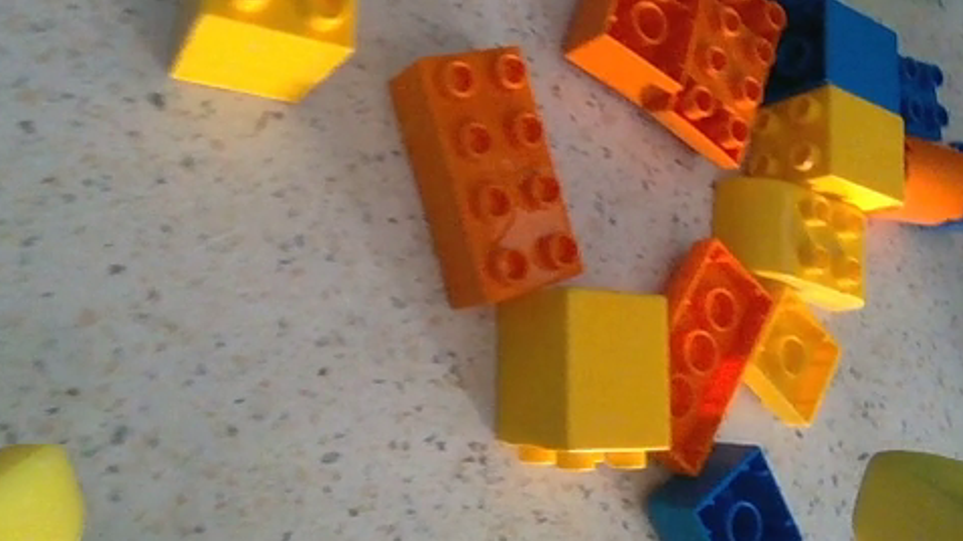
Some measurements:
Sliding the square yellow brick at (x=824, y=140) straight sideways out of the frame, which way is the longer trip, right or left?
Left.

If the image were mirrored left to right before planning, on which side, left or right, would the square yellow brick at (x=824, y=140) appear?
Left.

